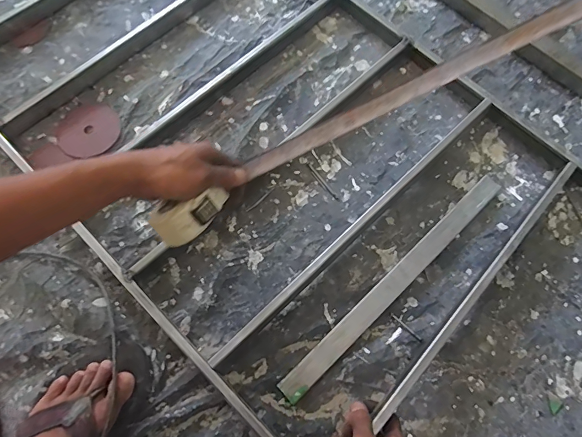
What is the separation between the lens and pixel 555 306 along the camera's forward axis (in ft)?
1.920

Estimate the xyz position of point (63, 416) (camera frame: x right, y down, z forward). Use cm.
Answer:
(-28.1, 24.5, 50.3)

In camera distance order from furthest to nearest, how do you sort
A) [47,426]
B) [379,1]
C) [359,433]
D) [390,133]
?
[379,1], [390,133], [47,426], [359,433]

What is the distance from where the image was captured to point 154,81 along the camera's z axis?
0.722 metres

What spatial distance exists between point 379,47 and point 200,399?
26.23 inches

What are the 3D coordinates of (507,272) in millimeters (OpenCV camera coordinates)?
(324, 81, 590)

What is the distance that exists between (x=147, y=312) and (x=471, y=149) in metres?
0.576

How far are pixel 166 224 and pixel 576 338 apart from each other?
581 mm

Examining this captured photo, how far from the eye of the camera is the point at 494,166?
0.667m

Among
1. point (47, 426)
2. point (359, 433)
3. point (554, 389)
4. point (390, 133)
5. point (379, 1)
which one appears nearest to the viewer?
point (359, 433)

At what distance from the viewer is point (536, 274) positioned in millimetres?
598

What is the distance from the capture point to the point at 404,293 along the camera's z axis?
1.954 feet

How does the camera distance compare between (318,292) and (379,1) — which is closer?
(318,292)

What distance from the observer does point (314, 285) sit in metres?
0.601

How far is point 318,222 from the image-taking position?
0.636 m

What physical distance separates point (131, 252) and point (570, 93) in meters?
0.796

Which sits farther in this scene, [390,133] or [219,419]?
[390,133]

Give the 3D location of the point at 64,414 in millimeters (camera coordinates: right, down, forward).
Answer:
(-281, 243, 505)

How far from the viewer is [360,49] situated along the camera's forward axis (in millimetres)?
747

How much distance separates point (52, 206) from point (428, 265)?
0.491m

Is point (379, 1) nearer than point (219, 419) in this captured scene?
No

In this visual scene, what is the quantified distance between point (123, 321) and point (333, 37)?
0.602 meters

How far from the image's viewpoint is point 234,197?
2.095ft
